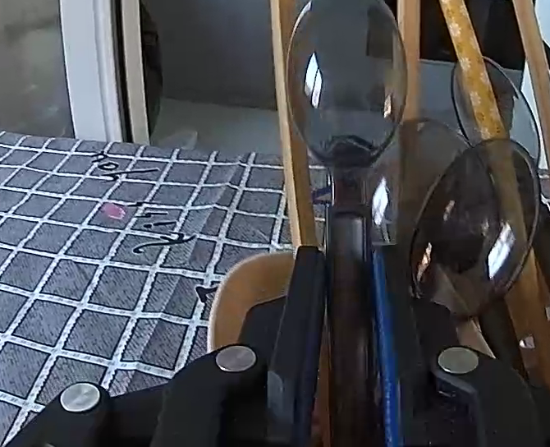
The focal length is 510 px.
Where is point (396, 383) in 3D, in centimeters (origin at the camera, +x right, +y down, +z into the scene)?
(1.9, 2.7, 8.1)

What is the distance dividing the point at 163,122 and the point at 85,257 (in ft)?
5.50

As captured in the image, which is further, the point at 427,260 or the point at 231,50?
the point at 231,50

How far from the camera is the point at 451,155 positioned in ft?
0.48

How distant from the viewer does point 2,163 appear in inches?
19.06

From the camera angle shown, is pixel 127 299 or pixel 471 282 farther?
pixel 127 299

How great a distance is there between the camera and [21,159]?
0.49 metres

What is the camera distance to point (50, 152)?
1.665 feet

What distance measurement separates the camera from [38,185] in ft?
1.47

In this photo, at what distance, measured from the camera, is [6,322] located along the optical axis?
298 millimetres

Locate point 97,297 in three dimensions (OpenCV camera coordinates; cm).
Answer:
(-11.9, 5.2, 32.4)

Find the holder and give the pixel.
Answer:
(256, 293)

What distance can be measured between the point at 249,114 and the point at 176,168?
1.58 metres

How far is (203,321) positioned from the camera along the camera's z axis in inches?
12.22

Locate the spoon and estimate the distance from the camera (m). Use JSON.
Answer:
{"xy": [346, 79], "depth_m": 0.125}

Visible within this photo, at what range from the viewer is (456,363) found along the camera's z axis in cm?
8.0

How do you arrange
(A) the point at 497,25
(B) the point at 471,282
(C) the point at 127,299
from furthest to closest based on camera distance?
(A) the point at 497,25 > (C) the point at 127,299 > (B) the point at 471,282

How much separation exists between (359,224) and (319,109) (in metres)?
0.03

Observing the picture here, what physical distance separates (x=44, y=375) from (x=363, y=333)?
0.751 feet
